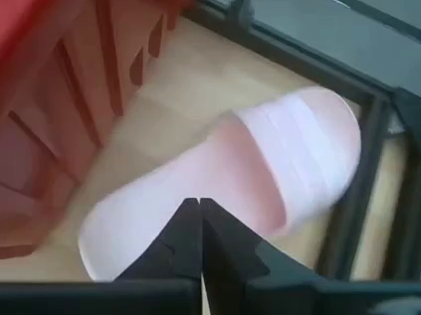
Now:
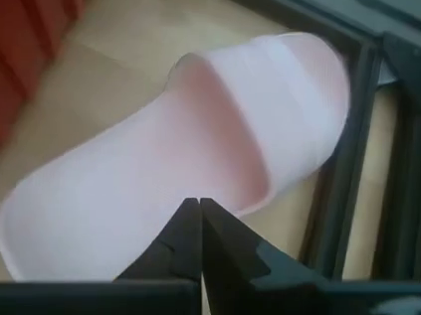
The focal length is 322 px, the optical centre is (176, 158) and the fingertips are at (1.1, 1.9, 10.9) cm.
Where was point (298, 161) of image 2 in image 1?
[311, 198]
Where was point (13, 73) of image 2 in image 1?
[94, 128]
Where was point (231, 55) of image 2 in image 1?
[258, 112]
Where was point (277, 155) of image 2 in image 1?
[293, 192]
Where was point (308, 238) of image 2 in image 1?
[320, 263]
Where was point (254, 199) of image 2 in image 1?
[273, 227]
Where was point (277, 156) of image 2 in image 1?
[293, 193]
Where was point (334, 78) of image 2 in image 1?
[346, 127]
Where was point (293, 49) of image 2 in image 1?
[310, 105]
